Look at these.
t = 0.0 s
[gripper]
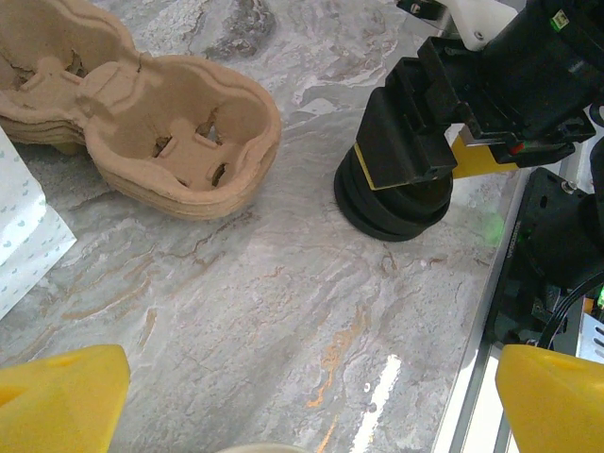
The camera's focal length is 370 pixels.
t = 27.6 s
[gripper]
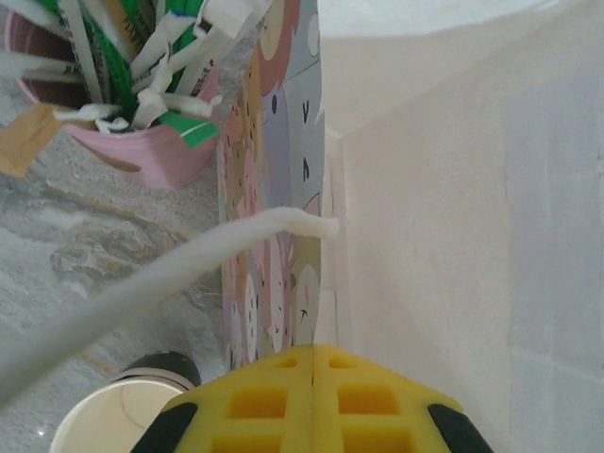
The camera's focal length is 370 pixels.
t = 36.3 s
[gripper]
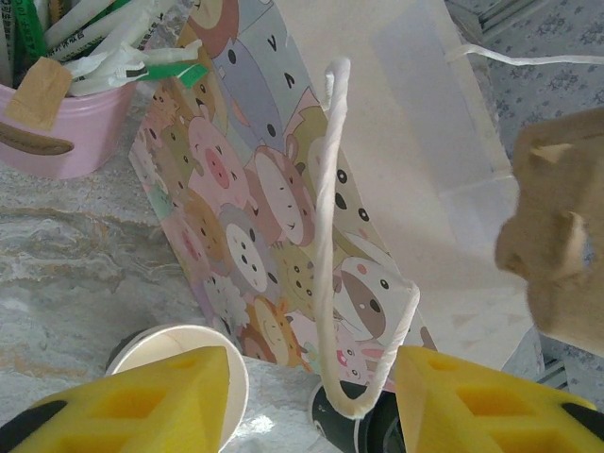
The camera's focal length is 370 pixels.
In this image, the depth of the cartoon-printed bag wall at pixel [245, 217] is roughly 22 centimeters.
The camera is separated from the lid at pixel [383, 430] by 31 centimeters.
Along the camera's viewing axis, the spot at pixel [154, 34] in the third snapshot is 38 centimeters out.
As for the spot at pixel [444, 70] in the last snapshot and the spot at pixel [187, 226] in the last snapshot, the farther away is the spot at pixel [187, 226] in the last snapshot.
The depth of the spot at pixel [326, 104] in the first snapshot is 35 centimeters.
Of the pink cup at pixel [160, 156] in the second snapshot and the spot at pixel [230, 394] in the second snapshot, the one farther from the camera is the pink cup at pixel [160, 156] in the second snapshot.
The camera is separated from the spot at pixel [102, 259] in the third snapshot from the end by 24 centimeters.
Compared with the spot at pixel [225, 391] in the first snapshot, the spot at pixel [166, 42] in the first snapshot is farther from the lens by 11 centimeters.
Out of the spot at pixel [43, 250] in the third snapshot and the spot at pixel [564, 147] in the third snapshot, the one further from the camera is the spot at pixel [43, 250] in the third snapshot.
